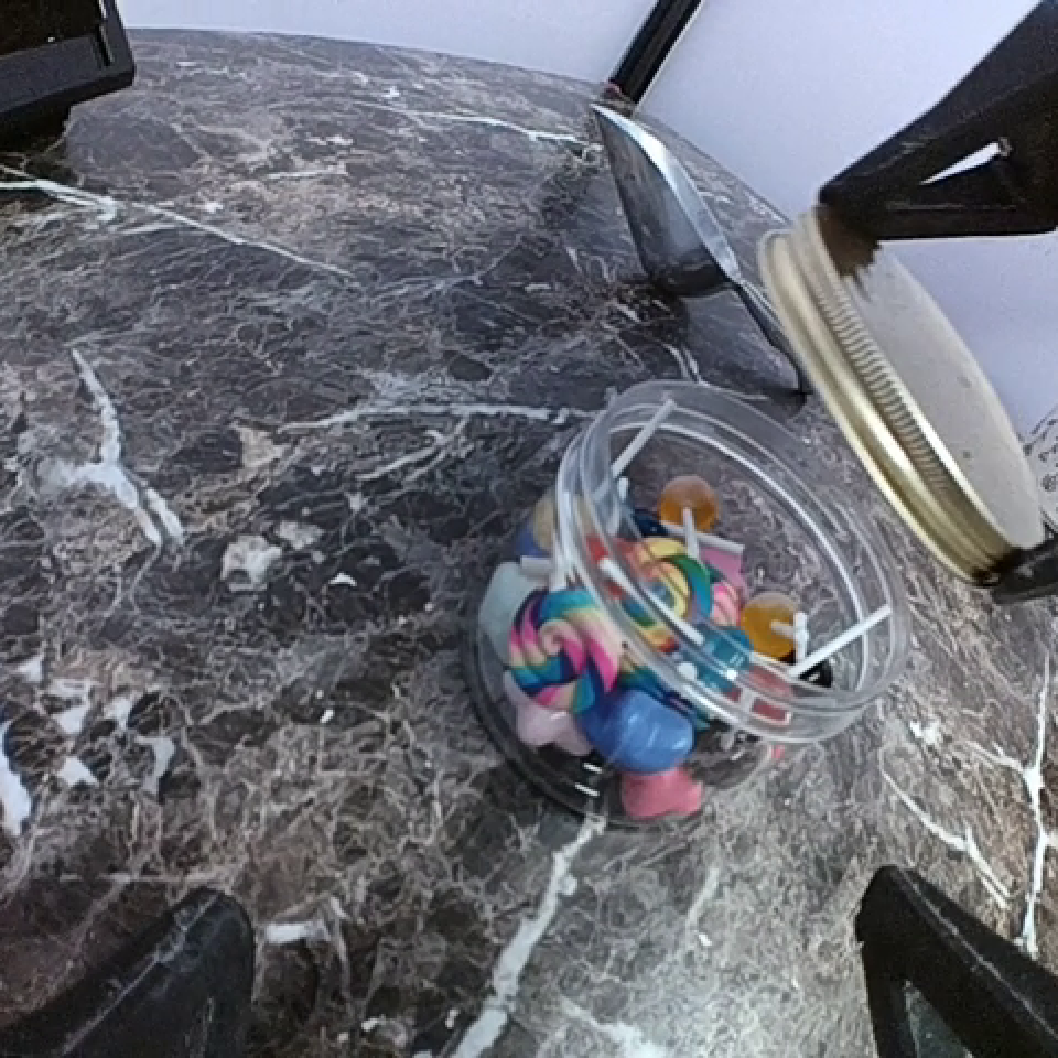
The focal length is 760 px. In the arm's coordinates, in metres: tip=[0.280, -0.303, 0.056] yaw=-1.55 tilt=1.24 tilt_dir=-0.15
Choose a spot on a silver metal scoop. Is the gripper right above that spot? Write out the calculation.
Silver metal scoop: pixel (671, 199)
Where the gripper would land: (446, 986)
Offset right in the image ≈ 0.060 m
Offset up in the image ≈ 0.307 m
Image right, in the arm's axes = (cos(yaw), sin(yaw)) = (cos(-1.55), sin(-1.55)) = (0.021, -1.000)
Image up, in the arm's axes = (-sin(yaw), cos(yaw)) = (1.000, 0.021)
Move = offset right × image right + offset up × image up = 0.060 × (0.021, -1.000) + 0.307 × (1.000, 0.021) = (0.308, -0.054) m
Target = tip + move = (0.280, -0.303) + (0.308, -0.054) = (0.588, -0.357) m
Length of the move = √(0.308² + (-0.054)²) = 0.313 m
Lined up (within 0.02 m)? 0.313 ≥ 0.02, so no
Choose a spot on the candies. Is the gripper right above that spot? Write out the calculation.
Candies: pixel (616, 640)
Where the gripper would land: (446, 986)
Offset right in the image ≈ 0.014 m
Offset up in the image ≈ 0.057 m
Image right, in the arm's axes = (cos(yaw), sin(yaw)) = (cos(-1.55), sin(-1.55)) = (0.021, -1.000)
Image up, in the arm's axes = (-sin(yaw), cos(yaw)) = (1.000, 0.021)
Move = offset right × image right + offset up × image up = 0.014 × (0.021, -1.000) + 0.057 × (1.000, 0.021) = (0.057, -0.013) m
Target = tip + move = (0.280, -0.303) + (0.057, -0.013) = (0.337, -0.316) m
Length of the move = √(0.057² + (-0.013)²) = 0.058 m
Lined up (within 0.02 m)? 0.058 ≥ 0.02, so no
